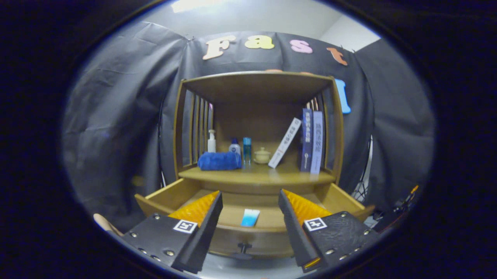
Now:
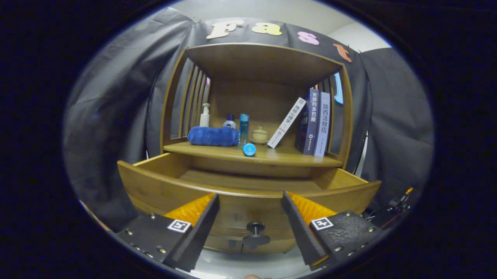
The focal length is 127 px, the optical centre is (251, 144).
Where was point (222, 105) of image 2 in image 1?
[226, 128]
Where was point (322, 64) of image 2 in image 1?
[312, 82]
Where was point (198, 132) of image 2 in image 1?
[206, 160]
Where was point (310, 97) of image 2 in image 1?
[303, 117]
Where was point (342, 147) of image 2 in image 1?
[335, 162]
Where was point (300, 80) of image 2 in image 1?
[295, 98]
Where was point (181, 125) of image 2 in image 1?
[191, 152]
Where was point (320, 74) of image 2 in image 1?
[313, 90]
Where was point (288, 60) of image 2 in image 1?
[279, 83]
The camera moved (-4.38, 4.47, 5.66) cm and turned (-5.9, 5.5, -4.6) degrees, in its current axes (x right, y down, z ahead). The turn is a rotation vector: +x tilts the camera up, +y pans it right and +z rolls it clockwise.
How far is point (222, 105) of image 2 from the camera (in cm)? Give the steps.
In image 1: (226, 128)
Lens distortion: too large to triangulate
Depth by eye ≈ 61.5 cm
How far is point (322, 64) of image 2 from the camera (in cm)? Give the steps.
In image 1: (312, 82)
Lens distortion: too large to triangulate
Depth by eye ≈ 30.8 cm
